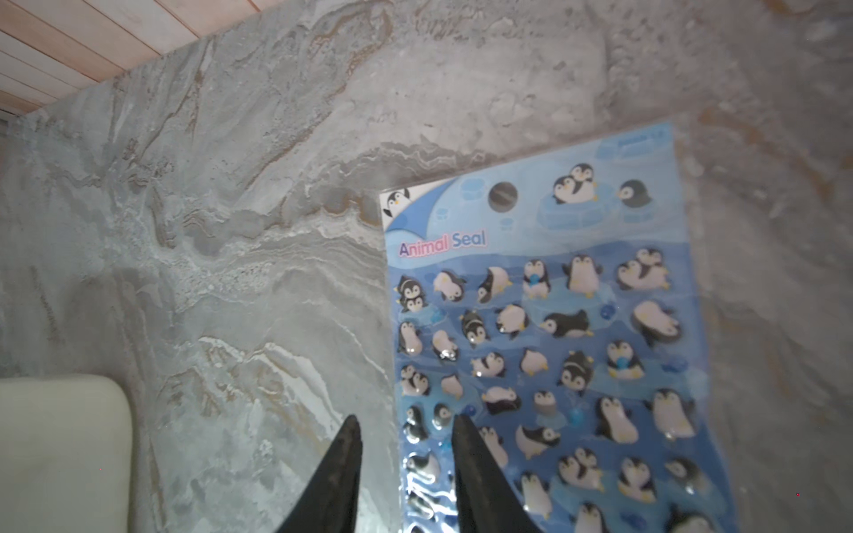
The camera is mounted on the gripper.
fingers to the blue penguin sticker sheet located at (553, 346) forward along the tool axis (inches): 0.5
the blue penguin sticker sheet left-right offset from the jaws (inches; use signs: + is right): +1.8
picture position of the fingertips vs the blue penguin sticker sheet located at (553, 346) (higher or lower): lower
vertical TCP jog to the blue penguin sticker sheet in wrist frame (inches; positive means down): -0.9
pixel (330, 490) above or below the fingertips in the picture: below
